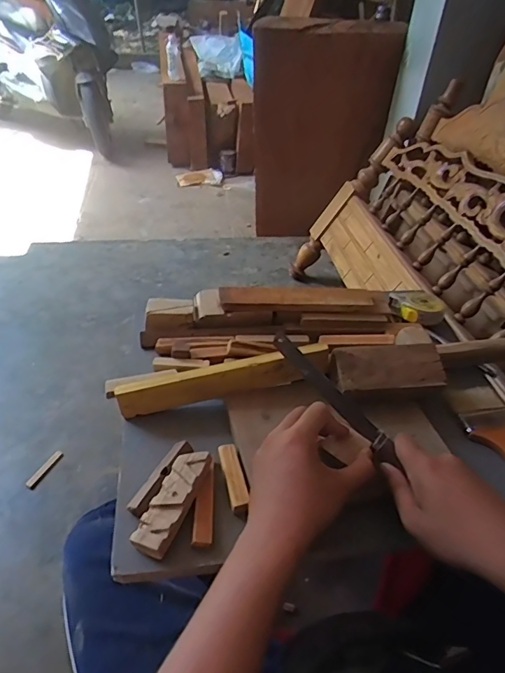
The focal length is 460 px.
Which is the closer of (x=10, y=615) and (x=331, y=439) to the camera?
(x=331, y=439)

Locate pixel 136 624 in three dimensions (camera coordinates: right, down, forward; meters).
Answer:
(-0.131, 0.325, 0.523)

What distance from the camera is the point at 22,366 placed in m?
1.331

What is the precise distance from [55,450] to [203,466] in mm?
788

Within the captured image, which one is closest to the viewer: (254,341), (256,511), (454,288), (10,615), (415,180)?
(256,511)

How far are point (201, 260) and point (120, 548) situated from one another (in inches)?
57.99

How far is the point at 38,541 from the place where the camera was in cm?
93.7

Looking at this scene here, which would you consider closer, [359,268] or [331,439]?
[331,439]

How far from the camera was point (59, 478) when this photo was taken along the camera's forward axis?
105.1cm

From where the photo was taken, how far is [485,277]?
1068 millimetres

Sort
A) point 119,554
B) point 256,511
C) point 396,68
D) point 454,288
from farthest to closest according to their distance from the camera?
point 396,68 → point 454,288 → point 119,554 → point 256,511

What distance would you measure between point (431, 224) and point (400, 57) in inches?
27.74

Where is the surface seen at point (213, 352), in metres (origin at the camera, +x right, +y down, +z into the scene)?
(-0.050, 0.020, 0.600)

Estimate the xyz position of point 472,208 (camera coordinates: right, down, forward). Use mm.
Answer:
(515, -299, 1086)

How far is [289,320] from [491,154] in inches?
32.67

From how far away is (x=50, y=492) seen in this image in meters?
1.025

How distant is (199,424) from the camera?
53.8cm

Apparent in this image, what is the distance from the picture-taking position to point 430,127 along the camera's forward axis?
136.9cm

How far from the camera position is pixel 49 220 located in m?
2.376

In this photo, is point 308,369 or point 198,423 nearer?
point 308,369

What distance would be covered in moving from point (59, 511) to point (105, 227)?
67.69 inches

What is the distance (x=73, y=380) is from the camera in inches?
50.08

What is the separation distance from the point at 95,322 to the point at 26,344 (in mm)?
211
